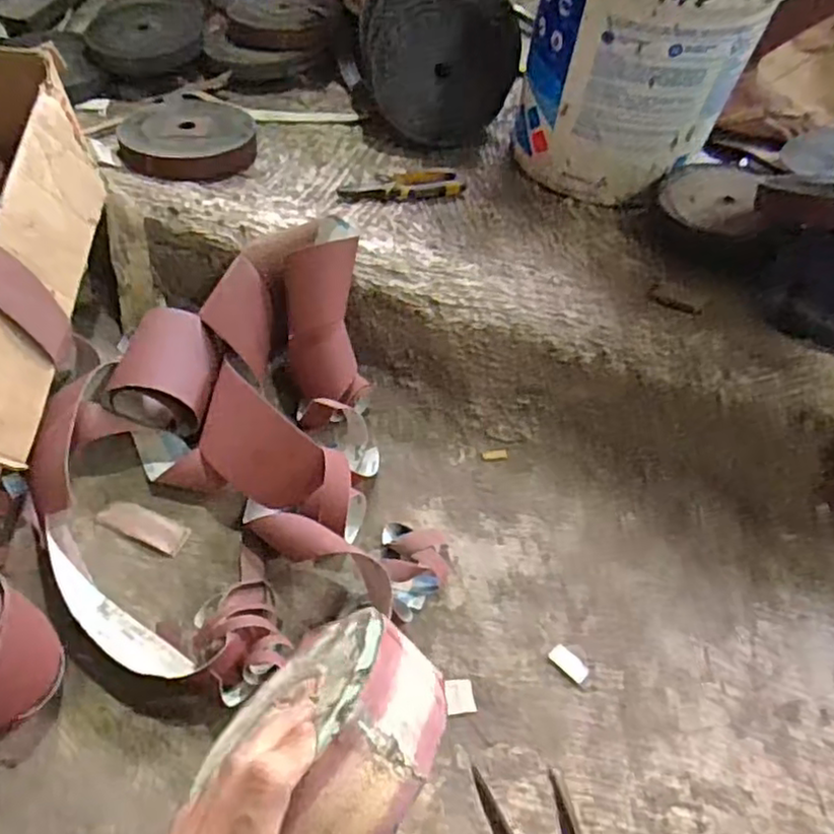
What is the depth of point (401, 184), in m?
0.965
